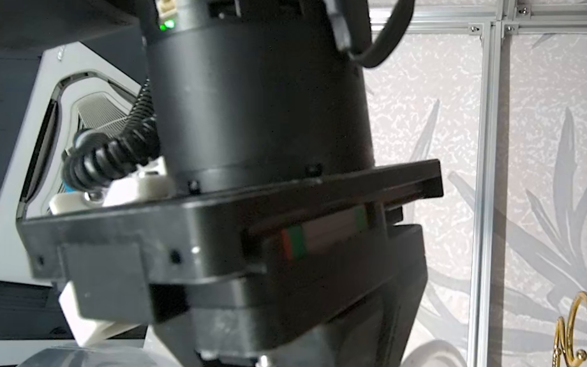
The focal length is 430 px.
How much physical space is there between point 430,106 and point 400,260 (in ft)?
2.245

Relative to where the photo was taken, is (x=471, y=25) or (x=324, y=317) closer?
(x=324, y=317)

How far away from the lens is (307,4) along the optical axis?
0.355 ft

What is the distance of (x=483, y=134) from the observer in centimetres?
66.8

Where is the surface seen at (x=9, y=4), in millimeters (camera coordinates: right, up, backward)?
(-75, 46, -148)

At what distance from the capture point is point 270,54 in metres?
0.106

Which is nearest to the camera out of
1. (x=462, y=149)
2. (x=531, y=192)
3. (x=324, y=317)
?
(x=324, y=317)

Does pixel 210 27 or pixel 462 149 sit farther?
pixel 462 149

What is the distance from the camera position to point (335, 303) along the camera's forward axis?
3.71 inches

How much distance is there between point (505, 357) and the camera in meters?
0.579

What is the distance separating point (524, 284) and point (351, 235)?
0.619m

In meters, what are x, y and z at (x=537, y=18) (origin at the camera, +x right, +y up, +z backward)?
(0.426, 0.274, -0.687)

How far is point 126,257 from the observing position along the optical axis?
93mm

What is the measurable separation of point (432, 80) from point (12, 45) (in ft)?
2.288

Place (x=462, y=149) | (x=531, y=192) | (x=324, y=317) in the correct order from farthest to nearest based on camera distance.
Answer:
(x=462, y=149) → (x=531, y=192) → (x=324, y=317)

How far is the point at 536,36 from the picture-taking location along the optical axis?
27.91 inches

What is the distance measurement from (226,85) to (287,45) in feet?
0.054

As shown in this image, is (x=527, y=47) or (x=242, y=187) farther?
(x=527, y=47)

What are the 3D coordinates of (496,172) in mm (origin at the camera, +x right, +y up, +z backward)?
(340, 18, -667)

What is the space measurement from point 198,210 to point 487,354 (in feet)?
2.110

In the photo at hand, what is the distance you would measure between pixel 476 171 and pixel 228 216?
664 millimetres

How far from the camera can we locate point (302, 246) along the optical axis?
8.8cm

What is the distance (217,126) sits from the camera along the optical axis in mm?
108
